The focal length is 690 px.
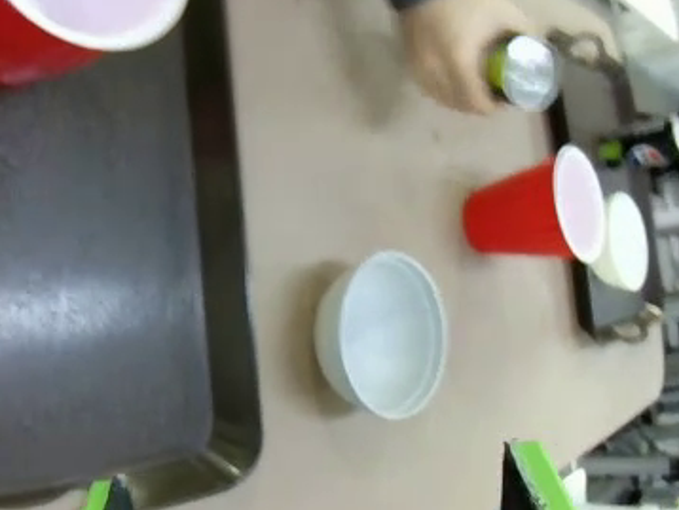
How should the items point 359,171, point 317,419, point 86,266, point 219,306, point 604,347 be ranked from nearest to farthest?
point 86,266, point 219,306, point 317,419, point 359,171, point 604,347

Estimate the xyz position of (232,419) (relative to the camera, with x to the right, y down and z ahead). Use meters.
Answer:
(-0.063, 0.100, 0.403)

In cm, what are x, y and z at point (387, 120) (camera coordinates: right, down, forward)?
(4.1, -11.1, 56.1)

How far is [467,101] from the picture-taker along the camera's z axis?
49.2 cm

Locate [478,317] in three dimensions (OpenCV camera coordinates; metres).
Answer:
(0.130, 0.059, 0.630)

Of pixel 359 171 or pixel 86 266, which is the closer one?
pixel 86 266

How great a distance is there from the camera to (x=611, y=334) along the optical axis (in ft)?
2.704

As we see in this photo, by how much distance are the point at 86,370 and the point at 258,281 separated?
0.439 ft

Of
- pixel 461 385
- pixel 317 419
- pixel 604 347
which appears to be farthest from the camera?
pixel 604 347

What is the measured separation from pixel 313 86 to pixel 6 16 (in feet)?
0.942

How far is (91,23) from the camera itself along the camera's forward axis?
302 millimetres

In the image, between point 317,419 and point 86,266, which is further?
point 317,419

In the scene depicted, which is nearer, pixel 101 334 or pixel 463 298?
pixel 101 334

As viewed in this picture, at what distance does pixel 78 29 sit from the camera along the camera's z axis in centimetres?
30.7

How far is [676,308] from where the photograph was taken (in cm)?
255.4

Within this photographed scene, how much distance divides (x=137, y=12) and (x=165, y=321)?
0.180 meters

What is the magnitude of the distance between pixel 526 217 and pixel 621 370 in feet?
1.474

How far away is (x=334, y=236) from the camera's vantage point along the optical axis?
49.9 centimetres

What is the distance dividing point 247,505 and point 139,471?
84 mm

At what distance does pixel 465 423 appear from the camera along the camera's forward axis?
0.600m

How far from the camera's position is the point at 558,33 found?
804 millimetres

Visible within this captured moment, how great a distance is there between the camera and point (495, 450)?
2.090ft

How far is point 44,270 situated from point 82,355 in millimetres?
50
